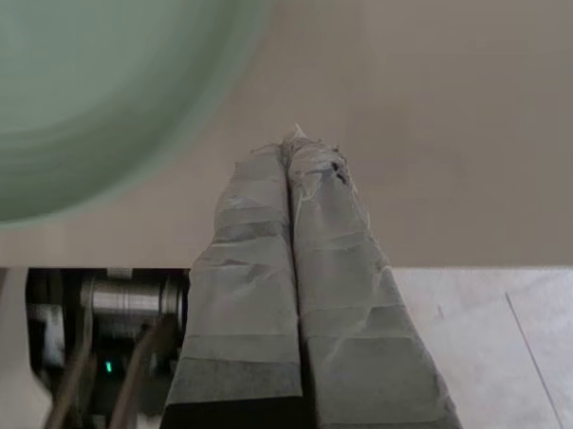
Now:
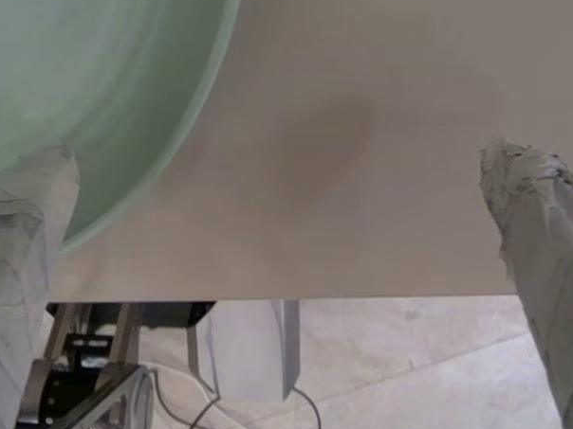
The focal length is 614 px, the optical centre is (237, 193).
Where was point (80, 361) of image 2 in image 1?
out of view
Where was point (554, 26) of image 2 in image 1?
[515, 38]
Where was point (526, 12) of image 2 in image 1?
[493, 28]
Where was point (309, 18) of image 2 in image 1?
[327, 27]
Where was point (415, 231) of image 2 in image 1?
[410, 209]
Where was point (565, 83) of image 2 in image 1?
[526, 85]
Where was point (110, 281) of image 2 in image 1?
[150, 249]
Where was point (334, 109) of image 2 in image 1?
[344, 100]
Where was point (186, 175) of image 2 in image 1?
[222, 154]
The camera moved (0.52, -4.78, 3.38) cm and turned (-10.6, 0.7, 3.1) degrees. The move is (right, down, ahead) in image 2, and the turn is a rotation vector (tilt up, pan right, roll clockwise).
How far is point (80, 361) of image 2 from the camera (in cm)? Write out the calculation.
Match in image 1: out of view, so can't triangulate
Depth by eye ≈ 93.8 cm
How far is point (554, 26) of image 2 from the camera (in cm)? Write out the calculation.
Match in image 1: (515, 38)
Lens distortion: small
Corrected for the turn = (515, 38) rotated by (10.6, -0.7, -3.1) degrees = (513, -105)
Parallax in y = -105 − 26 = -131 px
Pixels from centre = -105 − 193 = -298 px
Depth = (focal length × move down − pixels from centre × move ahead) ÷ parallax = (614 × (-4.78) − (-298) × 3.38) ÷ (-131) = (-2934.92 − (-1007.24)) ÷ (-131) = -1927.68 ÷ (-131) = 14.7 cm
